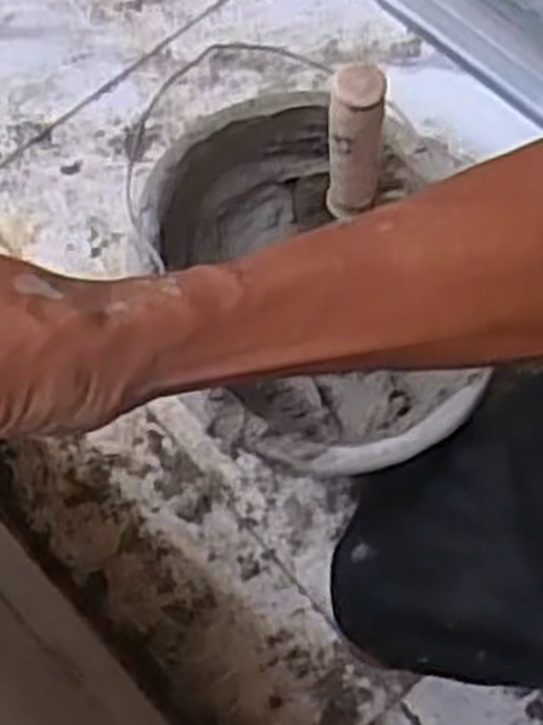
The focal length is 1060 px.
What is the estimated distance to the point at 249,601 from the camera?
0.748m

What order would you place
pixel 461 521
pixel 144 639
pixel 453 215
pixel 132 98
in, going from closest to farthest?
pixel 453 215
pixel 461 521
pixel 144 639
pixel 132 98

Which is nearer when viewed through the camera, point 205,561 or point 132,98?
point 205,561

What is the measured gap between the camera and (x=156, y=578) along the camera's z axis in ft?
2.478

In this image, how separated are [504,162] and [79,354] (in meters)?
0.189

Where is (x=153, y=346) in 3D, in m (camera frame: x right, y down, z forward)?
(-0.041, -0.006, 0.370)

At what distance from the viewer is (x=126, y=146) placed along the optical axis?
851mm

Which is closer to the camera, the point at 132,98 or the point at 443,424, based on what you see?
the point at 443,424

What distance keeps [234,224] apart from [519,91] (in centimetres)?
25.7

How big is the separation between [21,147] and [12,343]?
54.1 cm

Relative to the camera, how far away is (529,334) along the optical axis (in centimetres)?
41.7

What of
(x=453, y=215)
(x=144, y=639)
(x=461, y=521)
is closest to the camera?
(x=453, y=215)

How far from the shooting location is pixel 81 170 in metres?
0.843

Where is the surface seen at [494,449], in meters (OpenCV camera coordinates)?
(0.127, 0.050, 0.596)

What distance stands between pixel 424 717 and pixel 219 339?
0.446 metres

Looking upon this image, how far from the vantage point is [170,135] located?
2.825ft

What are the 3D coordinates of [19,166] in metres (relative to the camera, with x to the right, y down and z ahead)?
(-0.199, -0.154, 0.843)

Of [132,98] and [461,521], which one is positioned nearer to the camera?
[461,521]

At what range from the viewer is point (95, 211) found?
83.2 centimetres

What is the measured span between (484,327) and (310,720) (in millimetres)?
412

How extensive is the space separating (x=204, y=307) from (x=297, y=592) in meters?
0.417

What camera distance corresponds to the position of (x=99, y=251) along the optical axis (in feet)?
2.718

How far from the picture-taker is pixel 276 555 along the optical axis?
2.487 ft
